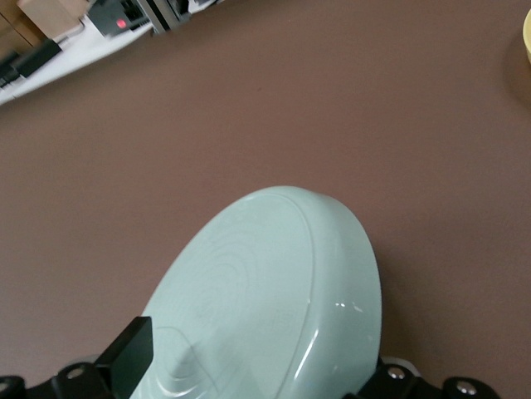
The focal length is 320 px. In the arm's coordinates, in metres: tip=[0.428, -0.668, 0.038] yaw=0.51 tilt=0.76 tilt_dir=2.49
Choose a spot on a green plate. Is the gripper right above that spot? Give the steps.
Green plate: at (265, 308)
Where the gripper would land: (247, 324)
Offset right in the image: about 0.024 m
Offset up in the image: about -0.003 m
Image right, in the arm's axes = (cos(yaw), sin(yaw)) = (cos(0.51), sin(0.51)) = (0.873, 0.488)
Image up, in the arm's axes = (-sin(yaw), cos(yaw)) = (-0.488, 0.873)
Move = offset right * image right + offset up * image up = 0.024 * (0.873, 0.488) + (-0.003) * (-0.488, 0.873) = (0.022, 0.009) m
New position = tip + move = (0.428, -0.668) + (0.022, 0.009) = (0.450, -0.659) m
Length of the move = sqrt(0.022^2 + 0.009^2) = 0.024 m
Lined up (within 0.02 m)? 0.024 >= 0.02, so no
